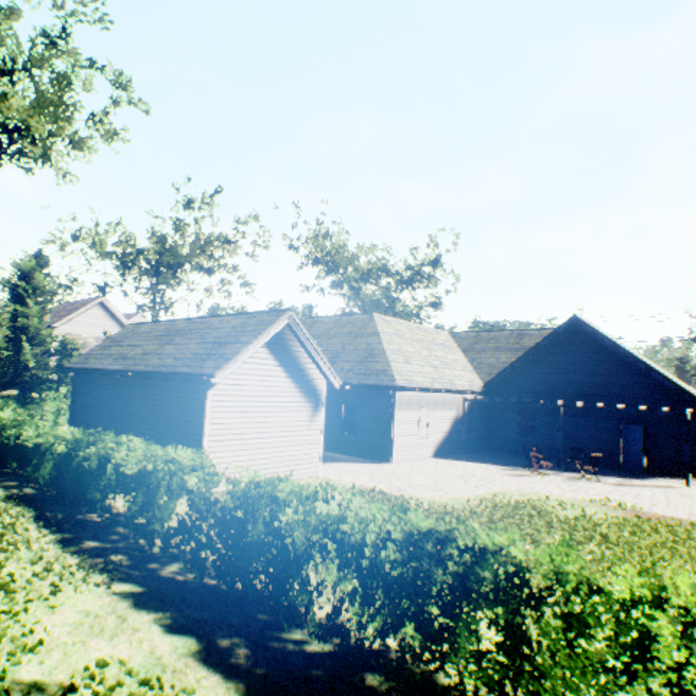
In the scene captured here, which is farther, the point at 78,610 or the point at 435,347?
the point at 435,347

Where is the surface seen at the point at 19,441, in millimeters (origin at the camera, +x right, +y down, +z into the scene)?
(-9722, 2764, 12952)

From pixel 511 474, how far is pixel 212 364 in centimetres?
1381

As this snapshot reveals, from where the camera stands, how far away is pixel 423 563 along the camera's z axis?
5.06m

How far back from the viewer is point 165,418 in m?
14.5

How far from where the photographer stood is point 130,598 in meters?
6.48

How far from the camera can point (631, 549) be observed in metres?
11.2

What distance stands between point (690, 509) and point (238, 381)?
15.2 meters

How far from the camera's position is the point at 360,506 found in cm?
654

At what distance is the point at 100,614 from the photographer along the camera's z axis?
591 cm

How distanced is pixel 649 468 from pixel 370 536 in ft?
76.4

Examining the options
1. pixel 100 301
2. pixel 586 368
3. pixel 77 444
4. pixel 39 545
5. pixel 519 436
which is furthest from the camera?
pixel 100 301

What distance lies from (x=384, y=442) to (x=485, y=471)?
14.6 feet

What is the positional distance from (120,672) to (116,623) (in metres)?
1.08

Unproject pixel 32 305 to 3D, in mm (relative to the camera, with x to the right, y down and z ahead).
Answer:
(-29245, -3901, 40437)

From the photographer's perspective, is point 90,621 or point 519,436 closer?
point 90,621

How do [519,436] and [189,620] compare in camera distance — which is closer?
[189,620]

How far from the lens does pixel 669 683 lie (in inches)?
146

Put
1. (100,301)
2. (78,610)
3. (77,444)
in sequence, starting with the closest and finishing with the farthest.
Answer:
(78,610) → (77,444) → (100,301)

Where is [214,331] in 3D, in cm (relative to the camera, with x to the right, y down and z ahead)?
(-479, -58, 1606)

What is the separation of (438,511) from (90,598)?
912 centimetres

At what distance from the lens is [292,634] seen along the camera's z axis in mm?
6182

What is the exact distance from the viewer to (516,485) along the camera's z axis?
17.8m
